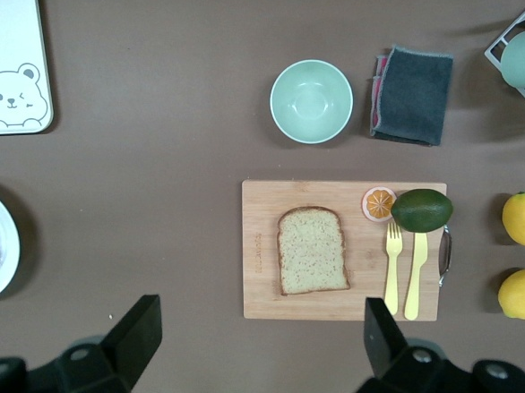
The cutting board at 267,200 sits 15.9 in from the gripper's fingertips.
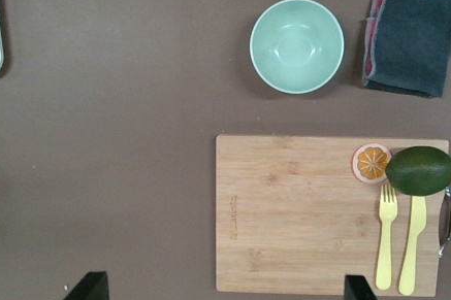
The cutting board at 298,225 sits 17.0 in from the gripper's fingertips.
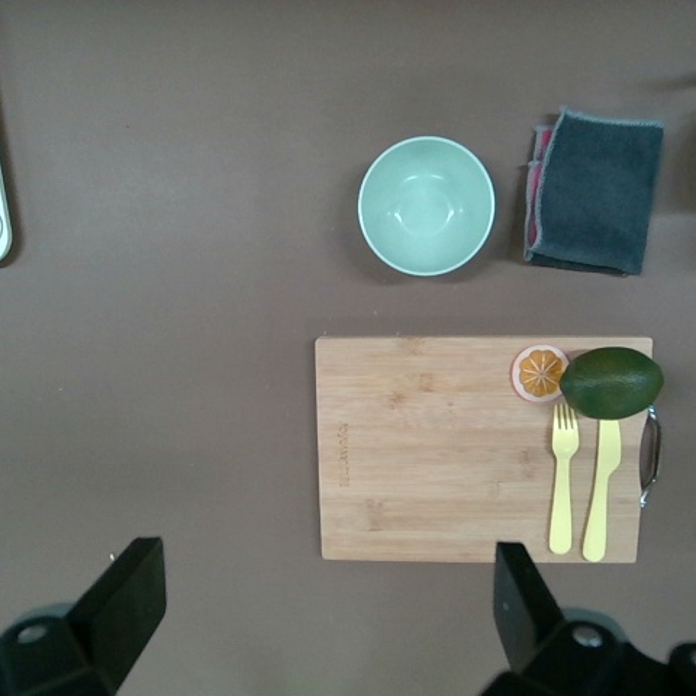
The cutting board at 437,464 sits 16.6 in from the gripper's fingertips.
